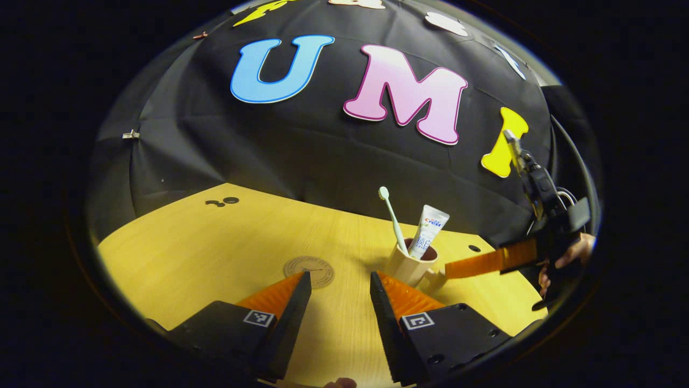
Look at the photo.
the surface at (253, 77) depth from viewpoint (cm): 36.0
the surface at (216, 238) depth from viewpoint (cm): 29.0
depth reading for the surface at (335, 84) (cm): 38.6
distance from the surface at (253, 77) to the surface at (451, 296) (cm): 84.1
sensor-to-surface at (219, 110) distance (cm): 41.5
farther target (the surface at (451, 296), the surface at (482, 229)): surface at (482, 229)
